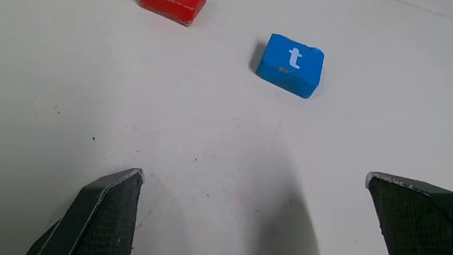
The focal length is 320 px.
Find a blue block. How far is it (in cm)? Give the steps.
Location: (291, 65)
Edge pixels: (264, 53), (320, 77)
Apparent size = sqrt((320 - 264)**2 + (77 - 53)**2) = 61 px
Physical size ~ 3.0 cm
Distance = focal length * physical size / apparent size = 320 * 3.0 / 61 = 15.7 cm
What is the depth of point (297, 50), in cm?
16.3
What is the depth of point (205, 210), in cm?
11.2
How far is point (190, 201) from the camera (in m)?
0.11
